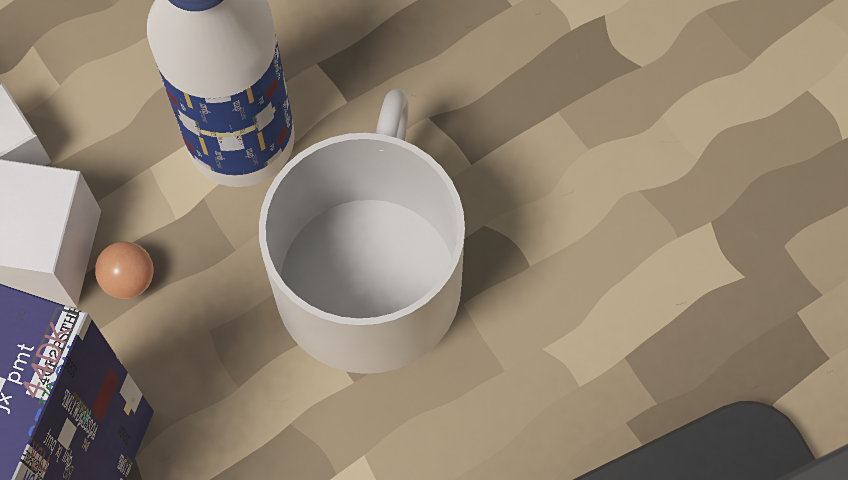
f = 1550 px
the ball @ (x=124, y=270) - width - 1.0 inches.
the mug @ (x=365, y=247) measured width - 3.6 inches.
